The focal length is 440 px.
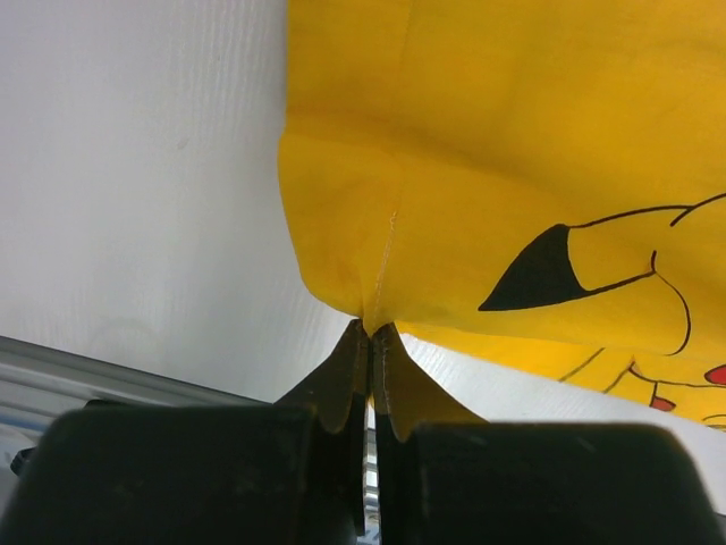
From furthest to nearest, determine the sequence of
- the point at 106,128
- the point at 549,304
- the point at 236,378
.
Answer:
the point at 236,378, the point at 549,304, the point at 106,128

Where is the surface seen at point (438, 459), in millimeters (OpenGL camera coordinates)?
(5, -13, -32)

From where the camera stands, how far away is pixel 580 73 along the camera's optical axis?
6.47 inches

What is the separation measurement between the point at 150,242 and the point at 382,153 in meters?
0.127

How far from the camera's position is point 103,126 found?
189 mm

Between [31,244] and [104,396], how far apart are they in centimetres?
11.8

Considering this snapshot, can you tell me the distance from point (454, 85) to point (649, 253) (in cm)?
12.4

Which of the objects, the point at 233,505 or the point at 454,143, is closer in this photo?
the point at 233,505

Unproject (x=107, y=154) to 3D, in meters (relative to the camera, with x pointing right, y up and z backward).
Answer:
(-0.117, 0.053, -0.197)

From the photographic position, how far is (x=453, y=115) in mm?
174

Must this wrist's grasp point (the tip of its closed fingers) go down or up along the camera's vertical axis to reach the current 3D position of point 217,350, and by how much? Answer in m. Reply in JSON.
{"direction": "down", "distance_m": 0.027}

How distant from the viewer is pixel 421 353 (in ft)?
0.838

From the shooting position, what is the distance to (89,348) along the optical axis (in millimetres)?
272

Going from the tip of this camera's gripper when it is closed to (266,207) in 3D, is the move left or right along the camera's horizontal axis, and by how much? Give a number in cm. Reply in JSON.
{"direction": "left", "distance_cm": 4.9}

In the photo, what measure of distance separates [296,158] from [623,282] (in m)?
0.164

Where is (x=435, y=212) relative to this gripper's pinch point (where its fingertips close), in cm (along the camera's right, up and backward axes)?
(2.9, 4.6, -4.9)

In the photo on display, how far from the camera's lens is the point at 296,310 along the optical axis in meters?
0.244

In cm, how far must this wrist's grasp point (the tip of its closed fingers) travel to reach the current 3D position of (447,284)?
7.3

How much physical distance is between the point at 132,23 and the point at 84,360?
0.212m

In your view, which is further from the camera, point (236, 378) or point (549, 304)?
point (236, 378)

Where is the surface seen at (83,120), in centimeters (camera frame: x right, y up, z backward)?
(-12.3, 6.5, -18.8)

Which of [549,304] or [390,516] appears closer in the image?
[390,516]

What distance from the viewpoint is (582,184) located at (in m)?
0.190

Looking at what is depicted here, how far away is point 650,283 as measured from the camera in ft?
0.694

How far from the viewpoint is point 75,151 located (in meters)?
0.197

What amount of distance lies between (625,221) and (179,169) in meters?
0.204

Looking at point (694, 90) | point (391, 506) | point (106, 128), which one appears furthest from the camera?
point (106, 128)
